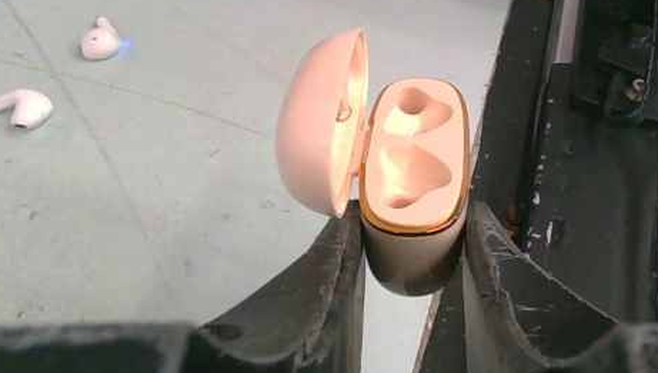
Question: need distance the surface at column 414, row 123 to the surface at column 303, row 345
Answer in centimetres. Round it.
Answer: Approx. 8 cm

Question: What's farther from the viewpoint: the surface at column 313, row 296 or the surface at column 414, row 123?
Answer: The surface at column 414, row 123

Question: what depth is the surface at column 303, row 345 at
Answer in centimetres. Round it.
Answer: Approx. 7 cm

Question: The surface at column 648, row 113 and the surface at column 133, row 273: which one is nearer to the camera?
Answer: The surface at column 133, row 273

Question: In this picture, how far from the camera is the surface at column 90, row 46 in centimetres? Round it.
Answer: Approx. 32 cm

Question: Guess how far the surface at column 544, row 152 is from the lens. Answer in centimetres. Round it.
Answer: Approx. 29 cm

